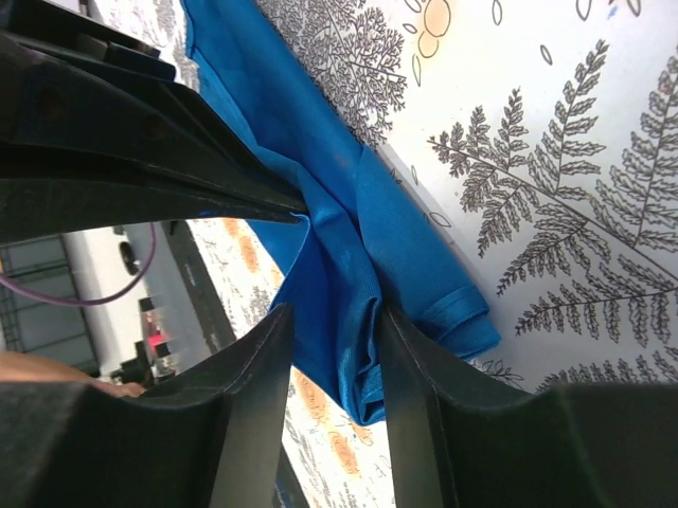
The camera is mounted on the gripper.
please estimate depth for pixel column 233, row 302 36.4cm
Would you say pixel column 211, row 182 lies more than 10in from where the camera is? no
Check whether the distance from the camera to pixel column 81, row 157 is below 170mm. yes
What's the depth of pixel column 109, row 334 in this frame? 218.3cm
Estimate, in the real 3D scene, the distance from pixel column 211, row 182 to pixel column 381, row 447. 15.2cm
